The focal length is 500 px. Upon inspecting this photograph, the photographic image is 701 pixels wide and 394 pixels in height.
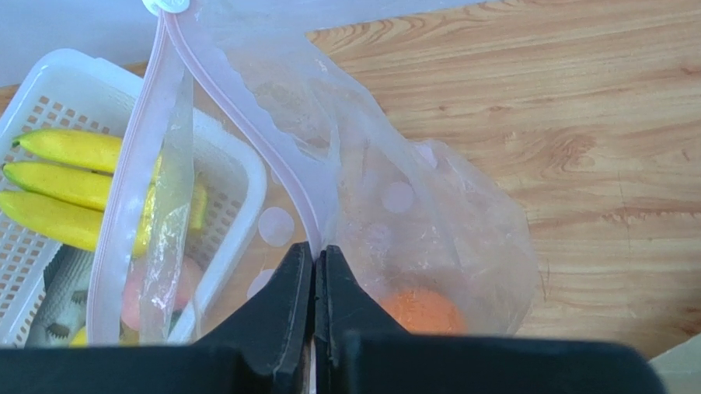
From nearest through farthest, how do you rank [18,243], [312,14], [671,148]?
[671,148] < [312,14] < [18,243]

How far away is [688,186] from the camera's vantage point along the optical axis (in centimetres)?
39.1

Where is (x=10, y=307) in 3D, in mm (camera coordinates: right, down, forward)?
(-362, 118, 502)

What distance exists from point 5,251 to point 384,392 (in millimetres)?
582

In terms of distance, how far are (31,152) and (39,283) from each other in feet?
0.462

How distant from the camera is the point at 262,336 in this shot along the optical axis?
0.080 m

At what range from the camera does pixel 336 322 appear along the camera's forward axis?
8.8cm

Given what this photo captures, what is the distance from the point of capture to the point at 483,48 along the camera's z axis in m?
0.446

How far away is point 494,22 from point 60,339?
1.683 ft

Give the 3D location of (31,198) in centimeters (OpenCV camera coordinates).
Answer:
(-29.0, 0.1, 43.1)

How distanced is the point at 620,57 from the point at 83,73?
1.508 feet

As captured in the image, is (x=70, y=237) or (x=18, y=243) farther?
(x=18, y=243)

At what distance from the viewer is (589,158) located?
410 millimetres

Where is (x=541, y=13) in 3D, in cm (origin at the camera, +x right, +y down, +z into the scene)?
(16.2, -15.7, 44.1)

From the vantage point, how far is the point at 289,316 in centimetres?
9.0

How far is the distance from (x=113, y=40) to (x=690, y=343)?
0.536 metres

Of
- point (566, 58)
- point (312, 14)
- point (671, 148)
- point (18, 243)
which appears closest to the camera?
point (671, 148)

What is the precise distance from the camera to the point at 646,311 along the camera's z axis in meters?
0.381

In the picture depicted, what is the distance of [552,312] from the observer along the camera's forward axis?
1.296ft

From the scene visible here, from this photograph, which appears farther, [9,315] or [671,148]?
[9,315]

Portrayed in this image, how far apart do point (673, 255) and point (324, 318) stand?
0.380 meters

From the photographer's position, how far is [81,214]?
1.402 feet
